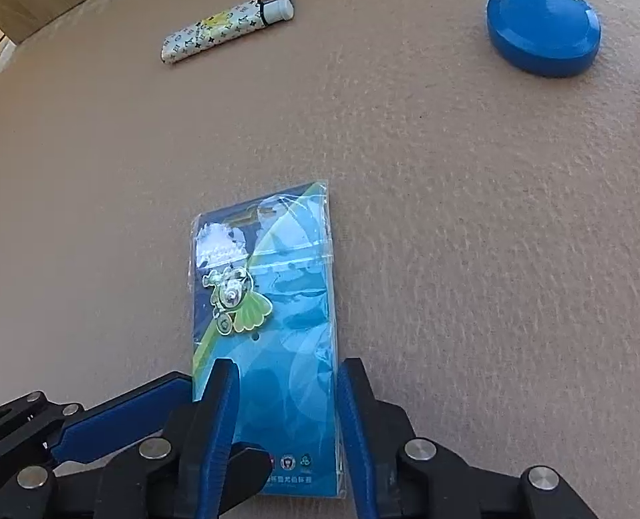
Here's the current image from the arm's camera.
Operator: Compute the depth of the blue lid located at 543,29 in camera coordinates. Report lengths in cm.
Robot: 12.6
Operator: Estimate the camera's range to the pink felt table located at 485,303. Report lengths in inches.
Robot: 4.9
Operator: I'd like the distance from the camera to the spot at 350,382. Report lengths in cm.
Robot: 10.4
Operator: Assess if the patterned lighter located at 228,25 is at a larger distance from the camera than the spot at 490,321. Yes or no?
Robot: Yes
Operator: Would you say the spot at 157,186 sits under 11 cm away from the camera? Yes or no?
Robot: No
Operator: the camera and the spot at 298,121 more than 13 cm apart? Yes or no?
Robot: Yes
